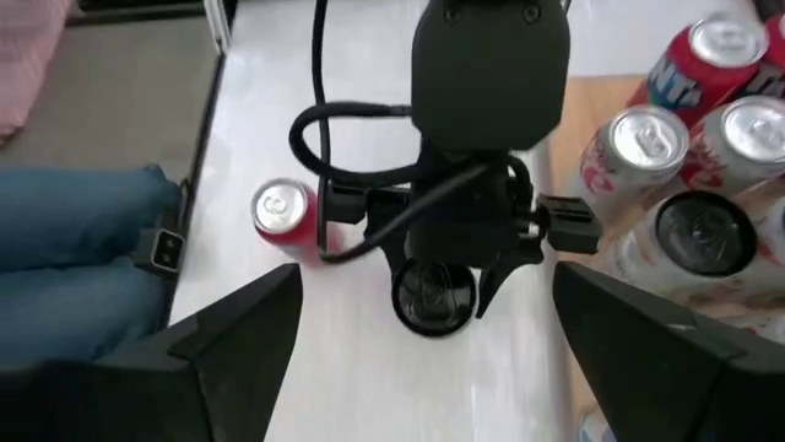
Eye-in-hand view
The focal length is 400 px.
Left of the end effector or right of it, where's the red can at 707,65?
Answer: I'd say right.
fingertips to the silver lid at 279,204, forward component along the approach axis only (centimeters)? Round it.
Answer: 25 centimeters forward.
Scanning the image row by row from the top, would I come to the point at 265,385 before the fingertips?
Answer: No.
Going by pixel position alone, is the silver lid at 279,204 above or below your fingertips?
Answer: In the shot, the silver lid at 279,204 is above the fingertips.
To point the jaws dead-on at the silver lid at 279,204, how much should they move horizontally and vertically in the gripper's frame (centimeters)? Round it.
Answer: Go 11 centimeters left and 6 centimeters down.
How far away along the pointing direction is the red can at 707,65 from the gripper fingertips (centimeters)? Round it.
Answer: 24 centimeters or so.
